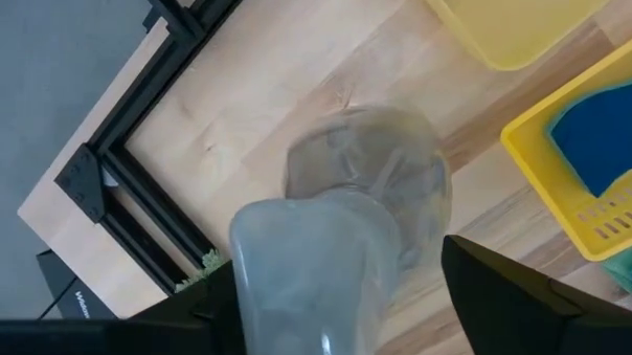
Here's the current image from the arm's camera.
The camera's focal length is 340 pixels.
how far ahead along the gripper direction is the blue sponge at pixel column 610, row 130
Tell me briefly.
=> That'd be 0.147 m.
From the gripper's perspective, how far above or below its aim is the blue sponge at pixel column 610, row 130? Tell me briefly.
=> Jog 0.014 m up.
For alignment with the blue sponge at pixel column 610, row 130, what lateral step should the arm take? Tell me briefly.
=> 0.187 m to the right, approximately.
